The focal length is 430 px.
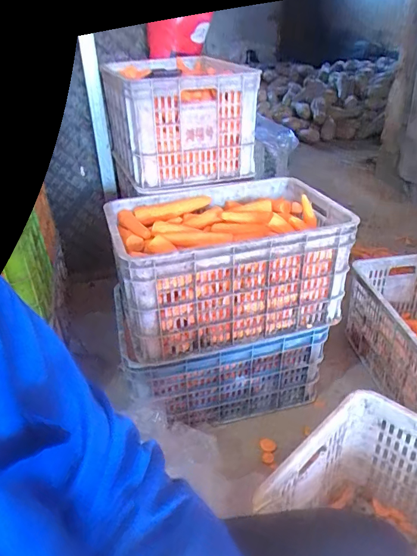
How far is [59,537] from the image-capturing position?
0.255m

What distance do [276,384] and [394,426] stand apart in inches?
14.34

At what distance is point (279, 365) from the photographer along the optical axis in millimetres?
1123

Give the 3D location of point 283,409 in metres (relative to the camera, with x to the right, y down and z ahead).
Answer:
(0.208, 0.367, 1.196)

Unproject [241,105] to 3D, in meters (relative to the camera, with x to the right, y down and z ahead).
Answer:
(0.093, -0.487, 1.212)

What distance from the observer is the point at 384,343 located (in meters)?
1.216

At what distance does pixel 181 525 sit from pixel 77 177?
1646 millimetres

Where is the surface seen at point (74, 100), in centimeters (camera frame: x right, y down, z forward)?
(-53.4, -70.6, 170.9)

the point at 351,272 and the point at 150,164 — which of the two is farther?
the point at 351,272

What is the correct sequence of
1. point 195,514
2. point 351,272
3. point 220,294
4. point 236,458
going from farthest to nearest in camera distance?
point 351,272, point 236,458, point 220,294, point 195,514

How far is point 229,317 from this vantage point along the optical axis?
38.63 inches

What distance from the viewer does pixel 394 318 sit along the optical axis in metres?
1.112

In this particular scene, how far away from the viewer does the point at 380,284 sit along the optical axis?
1.394m

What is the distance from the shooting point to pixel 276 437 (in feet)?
3.608

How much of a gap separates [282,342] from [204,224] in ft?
1.156

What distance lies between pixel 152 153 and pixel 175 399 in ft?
2.143

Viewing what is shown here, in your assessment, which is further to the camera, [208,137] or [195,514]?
[208,137]

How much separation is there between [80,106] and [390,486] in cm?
163.1

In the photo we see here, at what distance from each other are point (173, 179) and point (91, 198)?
2.212 feet

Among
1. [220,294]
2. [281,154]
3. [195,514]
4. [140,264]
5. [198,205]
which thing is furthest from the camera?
[281,154]

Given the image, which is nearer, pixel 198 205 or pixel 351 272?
pixel 198 205

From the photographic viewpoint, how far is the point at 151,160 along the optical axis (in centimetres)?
117.7

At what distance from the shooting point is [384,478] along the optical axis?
35.86 inches
